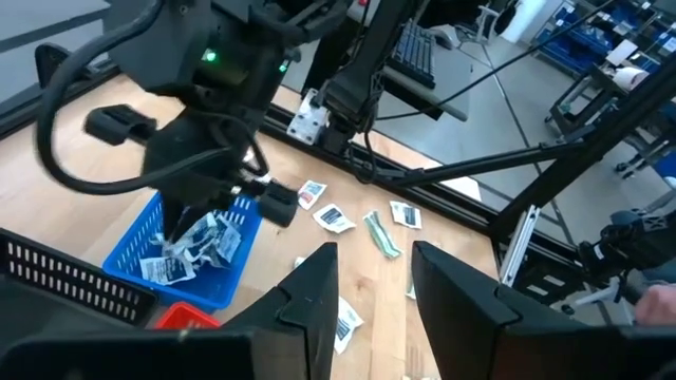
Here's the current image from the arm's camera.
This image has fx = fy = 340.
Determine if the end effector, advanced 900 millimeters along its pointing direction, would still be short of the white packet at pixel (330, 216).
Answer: nope
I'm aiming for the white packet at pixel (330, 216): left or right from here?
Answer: left
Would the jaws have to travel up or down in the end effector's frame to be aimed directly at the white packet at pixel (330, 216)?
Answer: down
